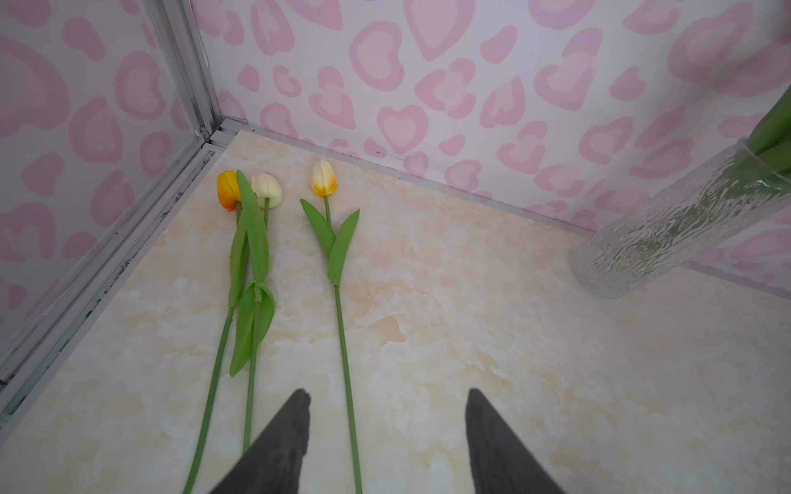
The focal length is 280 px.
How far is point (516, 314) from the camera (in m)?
0.345
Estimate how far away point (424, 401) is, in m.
0.273
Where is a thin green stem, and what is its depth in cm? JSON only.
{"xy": [226, 328], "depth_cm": 26.1}
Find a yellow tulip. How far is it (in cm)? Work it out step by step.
Pixel: (325, 184)
Opposite edges: (321, 161), (326, 196)
Span in pixels = sqrt((326 - 321)^2 + (196 - 161)^2) = 35 px
Physical span: about 4.3 cm
Distance = focal length * physical span / span in pixels = 280 * 4.3 / 35 = 34.4 cm
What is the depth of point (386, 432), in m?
0.253
